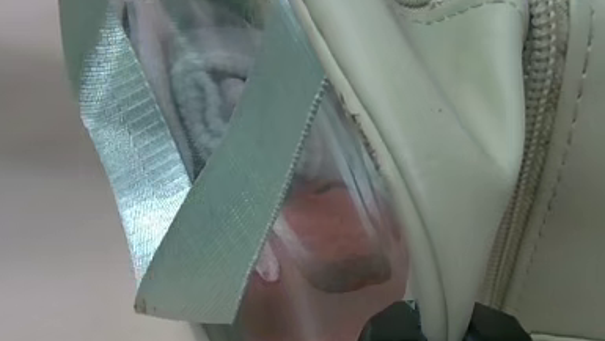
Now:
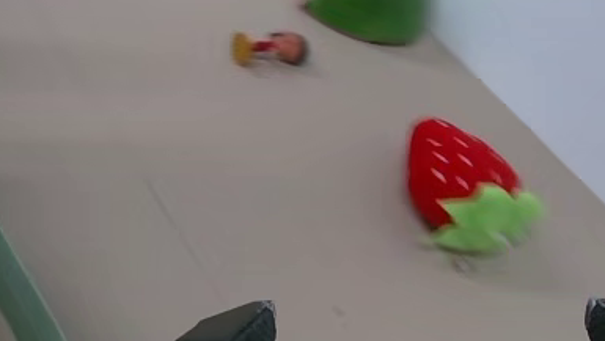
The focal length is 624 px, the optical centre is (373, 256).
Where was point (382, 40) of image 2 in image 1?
out of view
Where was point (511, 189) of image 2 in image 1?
out of view
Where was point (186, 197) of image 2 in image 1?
hidden
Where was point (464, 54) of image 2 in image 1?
out of view
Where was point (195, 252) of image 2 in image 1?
hidden
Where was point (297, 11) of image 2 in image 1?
out of view
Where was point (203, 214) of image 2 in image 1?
hidden
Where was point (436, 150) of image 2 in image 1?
out of view
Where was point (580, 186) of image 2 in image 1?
out of view
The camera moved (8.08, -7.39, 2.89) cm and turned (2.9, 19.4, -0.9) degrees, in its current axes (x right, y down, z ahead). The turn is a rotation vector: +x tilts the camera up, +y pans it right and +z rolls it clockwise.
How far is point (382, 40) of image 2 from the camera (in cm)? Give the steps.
Match in image 1: out of view, so can't triangulate
Estimated depth ≈ 60.9 cm
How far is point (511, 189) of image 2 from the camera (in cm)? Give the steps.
Match in image 1: out of view, so can't triangulate
Estimated depth ≈ 42.2 cm
